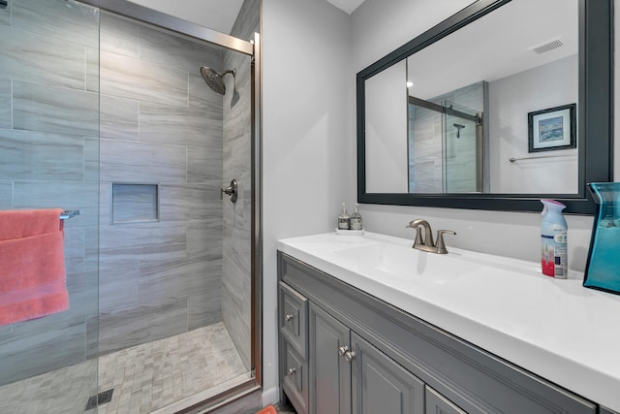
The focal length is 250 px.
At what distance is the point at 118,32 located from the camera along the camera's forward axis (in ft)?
5.69

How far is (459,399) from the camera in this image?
0.56 m

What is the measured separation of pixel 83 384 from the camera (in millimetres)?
1062

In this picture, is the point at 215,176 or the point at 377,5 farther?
the point at 215,176

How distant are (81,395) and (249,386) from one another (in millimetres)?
711

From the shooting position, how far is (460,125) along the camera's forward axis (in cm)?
110

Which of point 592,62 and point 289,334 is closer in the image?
point 592,62

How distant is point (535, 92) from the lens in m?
0.88

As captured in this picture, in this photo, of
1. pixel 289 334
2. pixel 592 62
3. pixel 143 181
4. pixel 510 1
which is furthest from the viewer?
pixel 143 181

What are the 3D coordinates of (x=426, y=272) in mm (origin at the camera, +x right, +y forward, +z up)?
(490, 1050, -277)

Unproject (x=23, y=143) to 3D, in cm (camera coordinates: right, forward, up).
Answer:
(-112, 98, 25)

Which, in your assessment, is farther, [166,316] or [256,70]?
[166,316]

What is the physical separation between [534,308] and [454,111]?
88 centimetres

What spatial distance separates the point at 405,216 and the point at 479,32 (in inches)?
33.7

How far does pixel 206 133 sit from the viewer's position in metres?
2.06

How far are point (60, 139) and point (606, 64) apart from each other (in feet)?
6.40

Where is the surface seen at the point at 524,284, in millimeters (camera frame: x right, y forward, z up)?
(616, 718, -223)

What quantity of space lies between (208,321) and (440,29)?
249 cm

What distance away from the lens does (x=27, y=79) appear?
990 millimetres

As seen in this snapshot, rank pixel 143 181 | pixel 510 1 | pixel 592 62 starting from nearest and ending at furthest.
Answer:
pixel 592 62, pixel 510 1, pixel 143 181

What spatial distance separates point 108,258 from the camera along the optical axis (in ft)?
5.69

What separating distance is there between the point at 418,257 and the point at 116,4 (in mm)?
1685

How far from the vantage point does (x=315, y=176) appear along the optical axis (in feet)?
4.95
